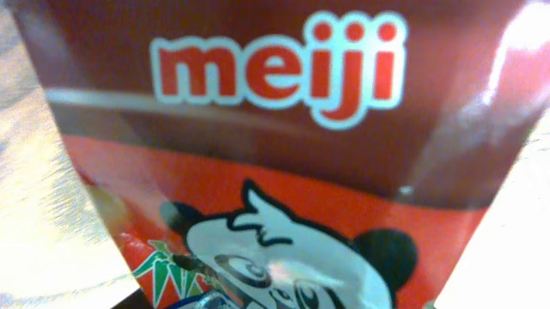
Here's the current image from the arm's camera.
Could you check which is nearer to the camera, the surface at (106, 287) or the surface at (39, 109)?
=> The surface at (39, 109), by the look of it.
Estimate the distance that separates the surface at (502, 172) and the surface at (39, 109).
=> Around 15.8 cm.
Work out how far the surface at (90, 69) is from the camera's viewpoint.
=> I'd say 8.6 cm.
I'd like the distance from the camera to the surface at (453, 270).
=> That's 11.1 cm.
